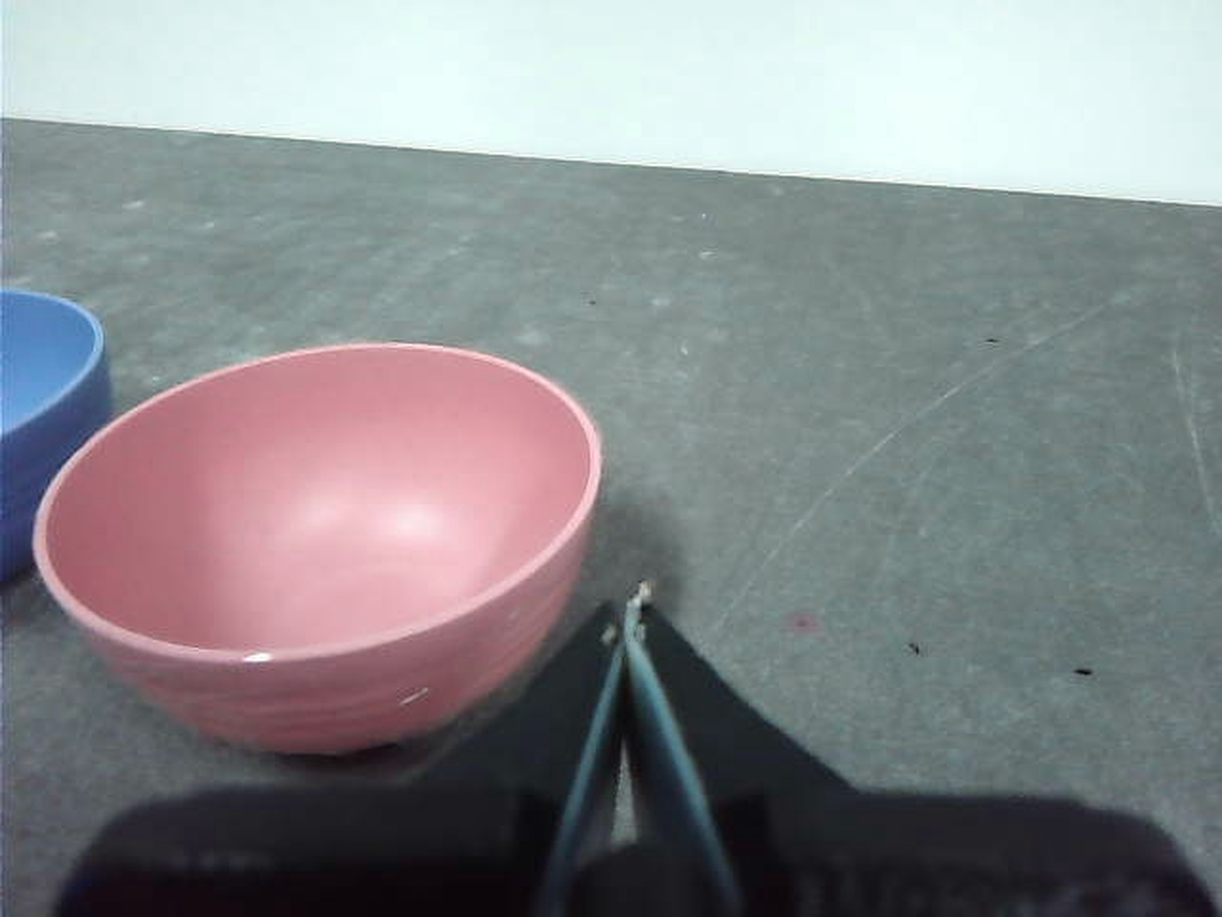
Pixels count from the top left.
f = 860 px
The real-world width of the red bowl at (x=323, y=532) is close to 137 millimetres.
